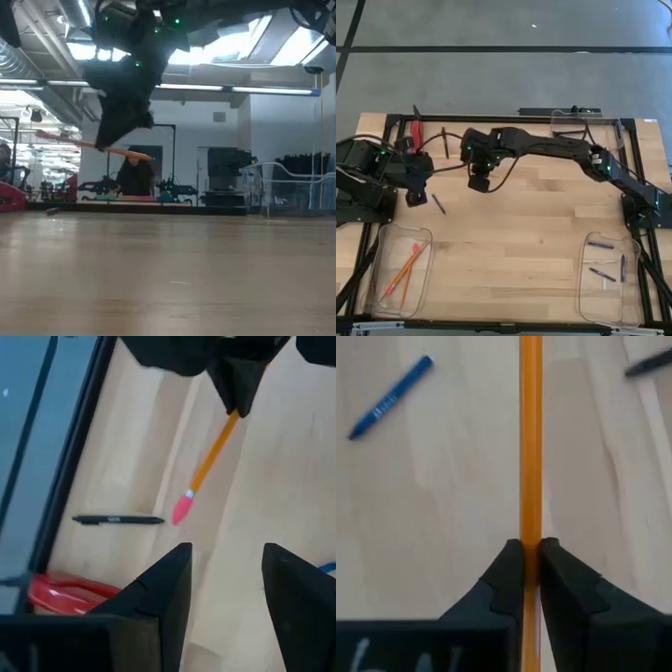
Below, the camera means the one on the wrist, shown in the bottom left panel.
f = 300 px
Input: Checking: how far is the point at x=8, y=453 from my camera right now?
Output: 76 inches.
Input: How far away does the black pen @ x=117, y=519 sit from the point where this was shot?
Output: 17 inches.
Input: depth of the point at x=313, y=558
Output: 12 inches.
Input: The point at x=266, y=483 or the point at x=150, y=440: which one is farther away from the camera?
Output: The point at x=150, y=440.
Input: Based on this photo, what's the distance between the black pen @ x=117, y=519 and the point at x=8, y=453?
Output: 70 inches.
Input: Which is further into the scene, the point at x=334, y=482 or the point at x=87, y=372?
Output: The point at x=87, y=372.
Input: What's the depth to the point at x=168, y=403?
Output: 17 inches.
